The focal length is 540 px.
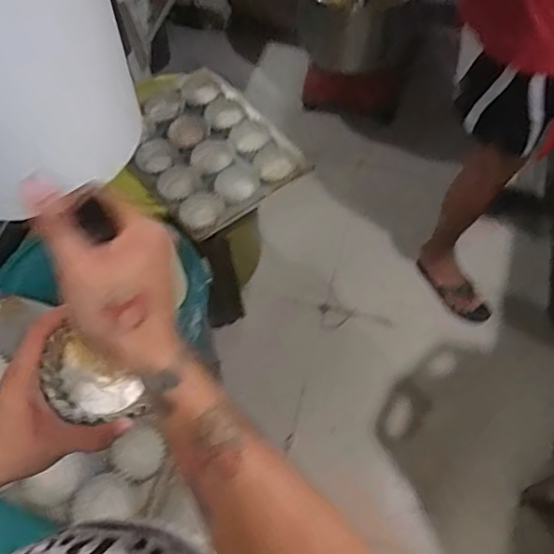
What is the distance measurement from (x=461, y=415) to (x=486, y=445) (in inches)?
3.65

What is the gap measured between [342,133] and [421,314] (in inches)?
30.54

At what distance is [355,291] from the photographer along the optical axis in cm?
160.3

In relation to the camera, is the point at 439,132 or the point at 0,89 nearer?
the point at 0,89

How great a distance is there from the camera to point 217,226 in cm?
116.2

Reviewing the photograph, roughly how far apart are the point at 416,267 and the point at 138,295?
137.6cm

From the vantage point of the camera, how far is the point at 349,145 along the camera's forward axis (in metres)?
1.975

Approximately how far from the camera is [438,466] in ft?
4.593

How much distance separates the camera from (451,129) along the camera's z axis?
181.5 centimetres

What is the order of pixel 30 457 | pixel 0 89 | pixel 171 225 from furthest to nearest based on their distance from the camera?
pixel 171 225 → pixel 0 89 → pixel 30 457

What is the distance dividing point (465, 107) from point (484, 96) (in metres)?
0.072

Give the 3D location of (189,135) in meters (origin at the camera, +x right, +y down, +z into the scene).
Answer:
(-0.203, -0.329, 1.251)

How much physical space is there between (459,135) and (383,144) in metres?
0.258

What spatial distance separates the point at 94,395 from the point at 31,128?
13.46 inches

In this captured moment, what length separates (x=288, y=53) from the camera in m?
1.971

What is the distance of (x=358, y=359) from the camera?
1.532m

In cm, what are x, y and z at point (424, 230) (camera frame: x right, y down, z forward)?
(52.3, -16.5, 191.6)

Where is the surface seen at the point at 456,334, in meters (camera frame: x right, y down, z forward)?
(0.506, 0.162, 1.523)

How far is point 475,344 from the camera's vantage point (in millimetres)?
1498

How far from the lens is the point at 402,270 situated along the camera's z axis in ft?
5.298

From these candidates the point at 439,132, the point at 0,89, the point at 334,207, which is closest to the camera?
the point at 0,89

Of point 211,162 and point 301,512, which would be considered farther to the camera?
point 211,162

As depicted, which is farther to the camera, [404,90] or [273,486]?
[404,90]
